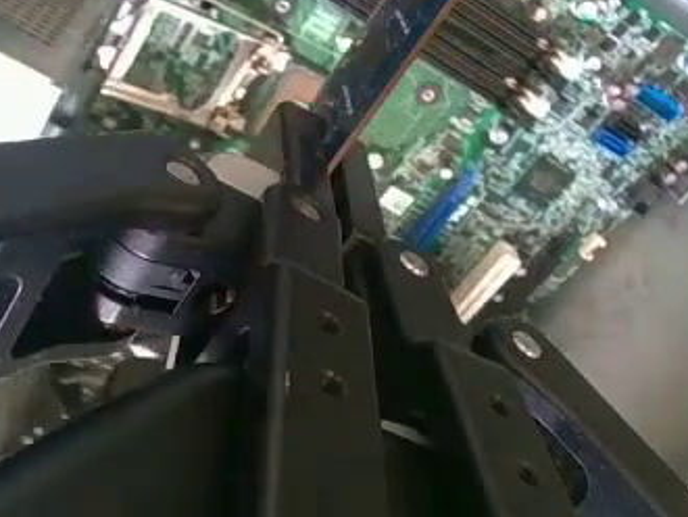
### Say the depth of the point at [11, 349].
93mm

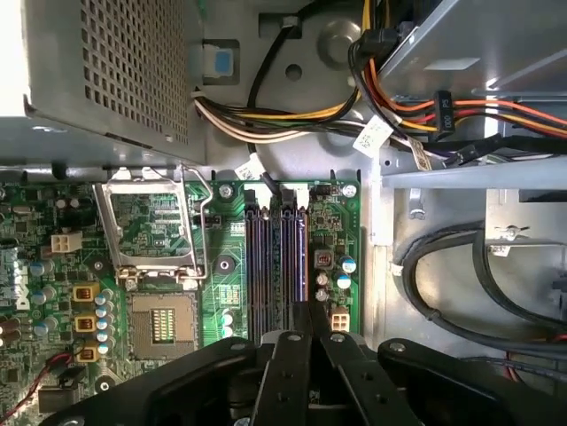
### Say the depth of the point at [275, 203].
196mm

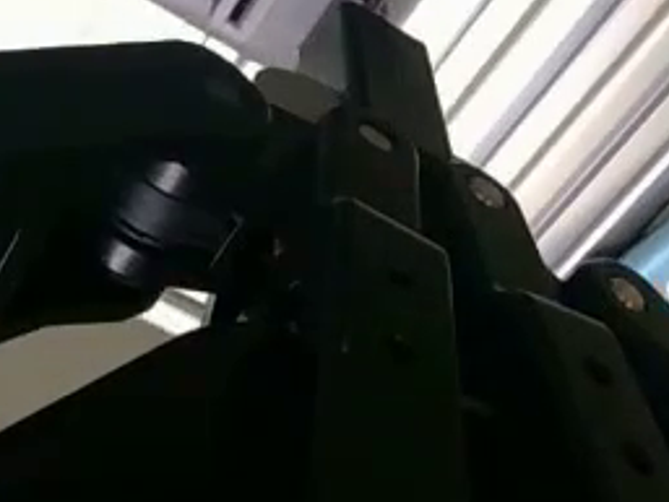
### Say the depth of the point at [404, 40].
156mm

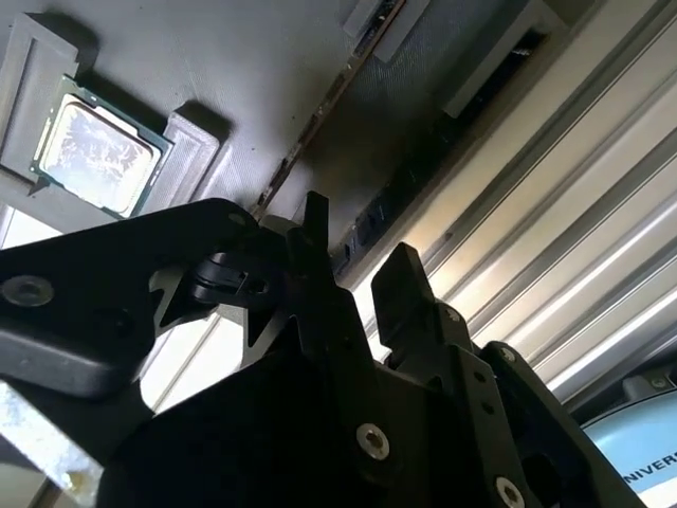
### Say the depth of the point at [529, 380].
103mm

